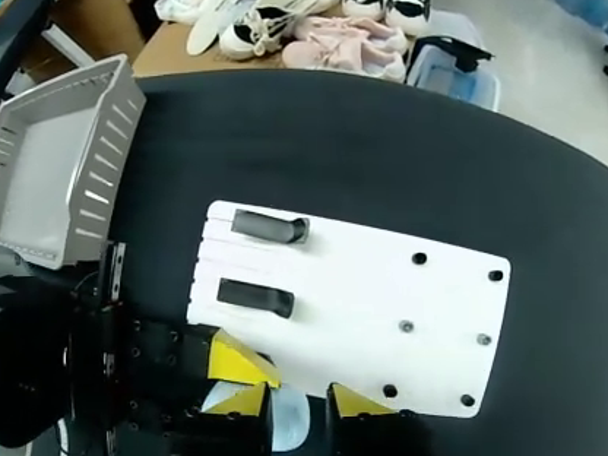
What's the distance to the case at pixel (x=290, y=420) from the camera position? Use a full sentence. From the lens, the case at pixel (x=290, y=420) is about 12.1 centimetres away.
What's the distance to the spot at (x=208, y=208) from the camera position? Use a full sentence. From the lens, the spot at (x=208, y=208) is about 30.1 centimetres away.
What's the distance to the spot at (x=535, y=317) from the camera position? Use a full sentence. From the lens, the spot at (x=535, y=317) is about 24.3 centimetres away.
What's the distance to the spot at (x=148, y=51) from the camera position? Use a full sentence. From the lens, the spot at (x=148, y=51) is about 67.7 centimetres away.
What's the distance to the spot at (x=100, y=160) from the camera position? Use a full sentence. From the lens, the spot at (x=100, y=160) is about 27.7 centimetres away.
